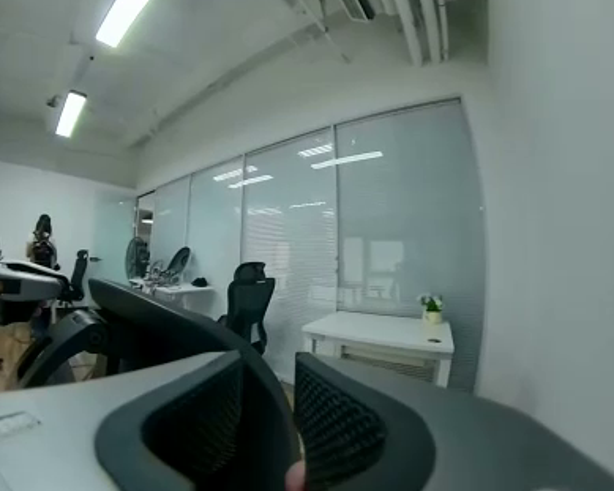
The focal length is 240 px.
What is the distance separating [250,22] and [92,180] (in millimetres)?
3883

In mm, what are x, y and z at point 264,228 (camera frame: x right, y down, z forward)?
(-425, -175, 2362)

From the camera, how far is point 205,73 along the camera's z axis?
7.636 ft

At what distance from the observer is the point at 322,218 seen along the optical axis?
6.759ft

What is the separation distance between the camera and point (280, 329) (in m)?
2.21

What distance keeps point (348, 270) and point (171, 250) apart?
2.66 m

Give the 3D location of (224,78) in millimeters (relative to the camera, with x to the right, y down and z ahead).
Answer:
(-1029, -2248, 2666)

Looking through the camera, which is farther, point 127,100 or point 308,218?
point 127,100

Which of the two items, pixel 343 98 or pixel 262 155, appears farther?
pixel 262 155

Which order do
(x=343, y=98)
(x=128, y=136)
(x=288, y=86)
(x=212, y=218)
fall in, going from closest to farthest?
(x=343, y=98)
(x=288, y=86)
(x=212, y=218)
(x=128, y=136)

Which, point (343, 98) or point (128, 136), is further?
point (128, 136)

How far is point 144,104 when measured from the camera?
2.77 meters

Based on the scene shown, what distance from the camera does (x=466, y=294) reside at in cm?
150.0

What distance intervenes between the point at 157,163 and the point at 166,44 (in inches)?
90.93

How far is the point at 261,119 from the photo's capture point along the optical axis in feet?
8.06

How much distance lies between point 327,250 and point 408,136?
1.11 m

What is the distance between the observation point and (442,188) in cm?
160.8

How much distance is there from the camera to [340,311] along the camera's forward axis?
6.238ft

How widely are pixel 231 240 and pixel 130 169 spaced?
3398mm

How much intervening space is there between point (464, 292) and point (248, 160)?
7.764ft

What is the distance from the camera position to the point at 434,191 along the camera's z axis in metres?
1.64

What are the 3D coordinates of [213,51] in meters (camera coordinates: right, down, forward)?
(-0.972, -2.202, 2.101)

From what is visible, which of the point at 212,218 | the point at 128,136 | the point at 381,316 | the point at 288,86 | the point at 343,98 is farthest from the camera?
the point at 128,136
